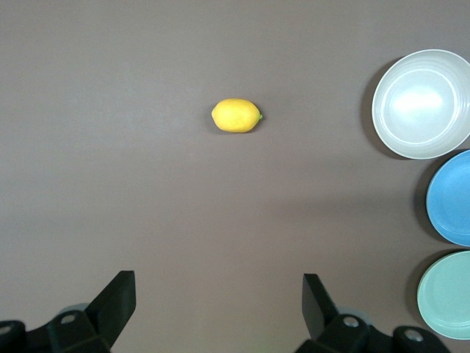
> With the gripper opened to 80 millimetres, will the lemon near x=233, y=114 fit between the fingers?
yep
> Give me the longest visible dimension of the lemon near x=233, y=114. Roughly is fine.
93 millimetres
